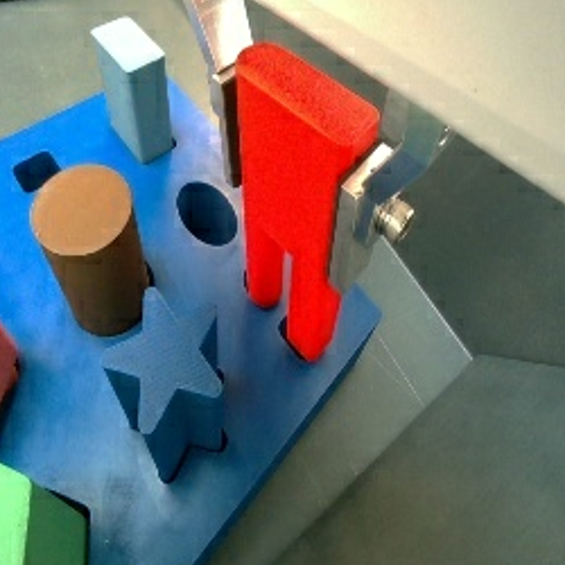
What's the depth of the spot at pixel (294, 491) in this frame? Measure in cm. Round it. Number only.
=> 20
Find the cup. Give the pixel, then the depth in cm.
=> not in view
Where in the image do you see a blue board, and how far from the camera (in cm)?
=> (288, 419), 17 cm
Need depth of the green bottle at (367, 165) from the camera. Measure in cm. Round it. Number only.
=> not found
